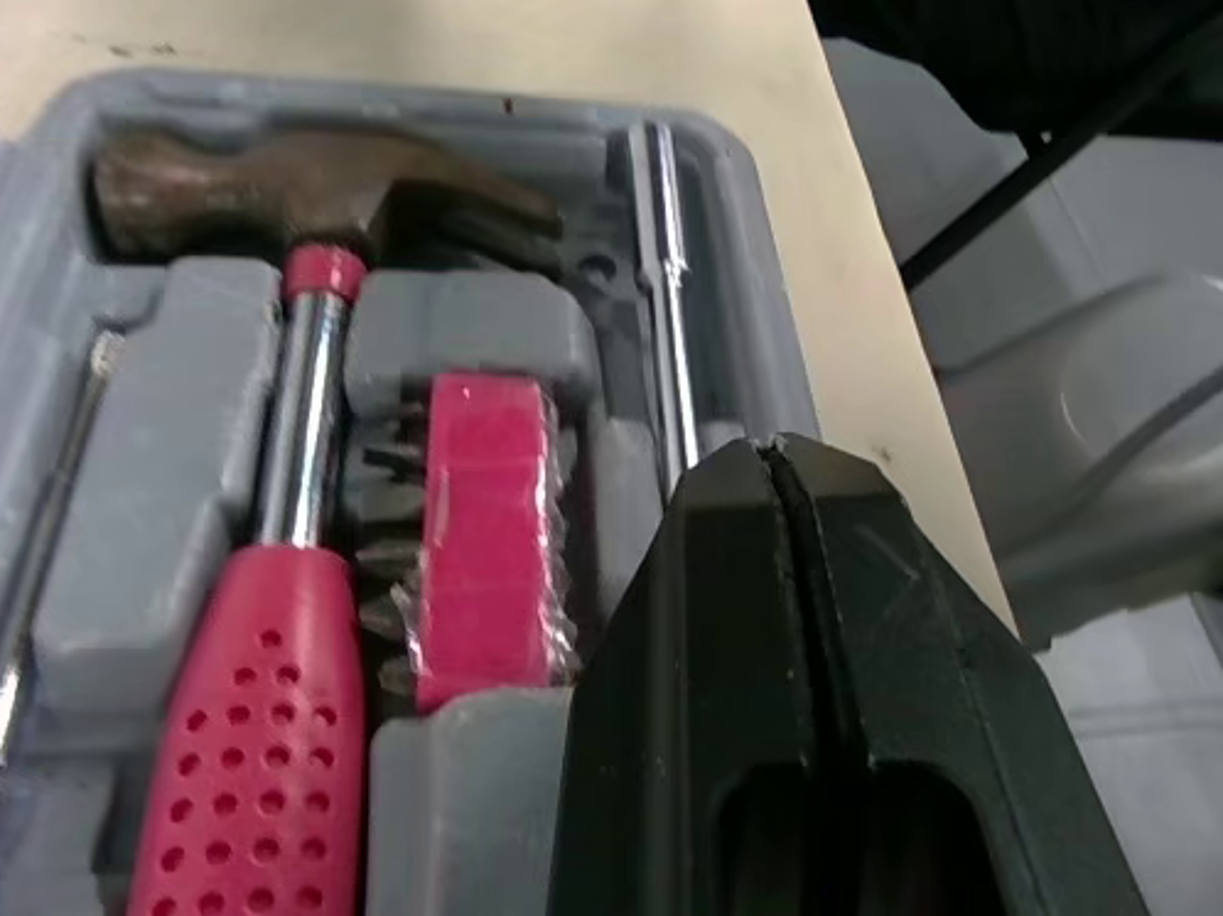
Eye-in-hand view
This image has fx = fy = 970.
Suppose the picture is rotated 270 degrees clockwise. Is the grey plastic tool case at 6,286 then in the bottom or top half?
bottom
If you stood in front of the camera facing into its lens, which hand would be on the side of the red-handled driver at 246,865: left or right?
right
